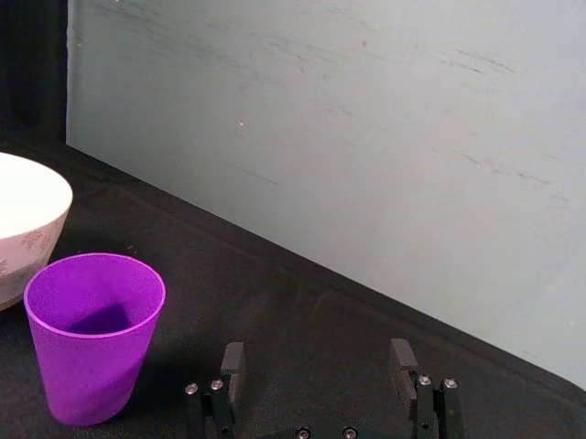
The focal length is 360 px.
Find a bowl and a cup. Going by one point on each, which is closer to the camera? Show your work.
Bowl: at (35, 194), depth ≈ 28.8 cm
Cup: at (92, 304), depth ≈ 21.7 cm
Comparison: 21.7 < 28.8
Answer: cup
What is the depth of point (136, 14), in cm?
71.8
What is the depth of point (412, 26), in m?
0.582
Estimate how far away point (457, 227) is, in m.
0.670
